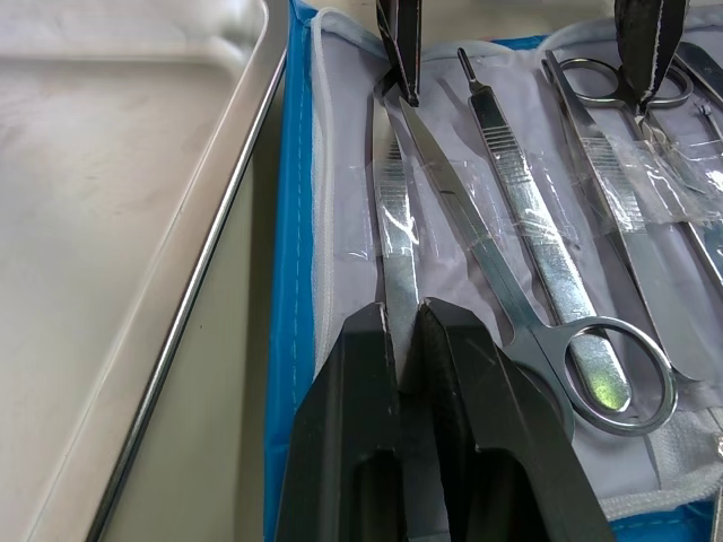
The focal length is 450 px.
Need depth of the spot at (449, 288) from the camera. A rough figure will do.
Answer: 11 cm
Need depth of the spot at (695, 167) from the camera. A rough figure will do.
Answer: 13 cm
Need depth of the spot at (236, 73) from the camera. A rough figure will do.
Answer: 17 cm
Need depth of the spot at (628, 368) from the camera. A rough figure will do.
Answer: 10 cm
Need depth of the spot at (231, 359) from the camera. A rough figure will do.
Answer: 11 cm
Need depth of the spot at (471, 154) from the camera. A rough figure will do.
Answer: 14 cm
